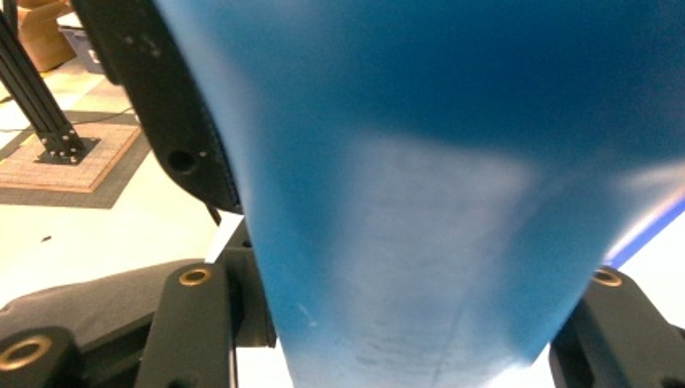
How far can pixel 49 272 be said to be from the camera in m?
1.100

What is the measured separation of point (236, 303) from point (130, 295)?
35.9cm

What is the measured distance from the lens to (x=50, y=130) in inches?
55.58

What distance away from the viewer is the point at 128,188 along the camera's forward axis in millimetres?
1385

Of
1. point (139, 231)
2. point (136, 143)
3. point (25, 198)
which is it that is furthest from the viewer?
point (136, 143)

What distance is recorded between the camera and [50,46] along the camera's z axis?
6.791ft

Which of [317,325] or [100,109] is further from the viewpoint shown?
[100,109]

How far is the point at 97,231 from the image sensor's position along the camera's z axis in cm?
122.2

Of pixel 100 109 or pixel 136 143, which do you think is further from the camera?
pixel 100 109

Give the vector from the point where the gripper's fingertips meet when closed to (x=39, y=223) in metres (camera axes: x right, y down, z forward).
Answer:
(-1.083, 0.102, 1.125)

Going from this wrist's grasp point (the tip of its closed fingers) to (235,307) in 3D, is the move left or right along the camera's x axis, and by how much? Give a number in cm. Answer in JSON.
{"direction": "left", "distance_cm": 3.3}

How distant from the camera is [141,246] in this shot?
3.876 feet

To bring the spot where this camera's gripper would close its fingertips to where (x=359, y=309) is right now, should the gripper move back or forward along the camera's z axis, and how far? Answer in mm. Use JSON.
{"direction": "back", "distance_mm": 44}

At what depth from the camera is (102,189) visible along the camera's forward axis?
1.371 meters

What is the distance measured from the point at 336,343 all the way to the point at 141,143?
5.928 ft

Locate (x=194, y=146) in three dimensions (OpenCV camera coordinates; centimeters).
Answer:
(-3.2, -1.0, 7.5)

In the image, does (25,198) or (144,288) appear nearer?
(144,288)

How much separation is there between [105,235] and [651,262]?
4.671ft

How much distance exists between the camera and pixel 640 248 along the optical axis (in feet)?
0.971

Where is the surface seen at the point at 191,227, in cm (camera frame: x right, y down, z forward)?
(-53.7, 12.1, 125.1)

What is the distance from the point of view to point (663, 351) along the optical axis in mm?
60

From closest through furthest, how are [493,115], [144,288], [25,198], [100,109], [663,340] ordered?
[493,115], [663,340], [144,288], [25,198], [100,109]

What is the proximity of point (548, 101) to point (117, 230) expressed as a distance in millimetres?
1445

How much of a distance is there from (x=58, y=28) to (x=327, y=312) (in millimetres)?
2735

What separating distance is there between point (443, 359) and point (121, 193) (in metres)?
1.566

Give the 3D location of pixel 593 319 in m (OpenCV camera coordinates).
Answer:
(0.049, 0.024, 0.067)

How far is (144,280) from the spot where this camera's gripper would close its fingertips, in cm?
36.3
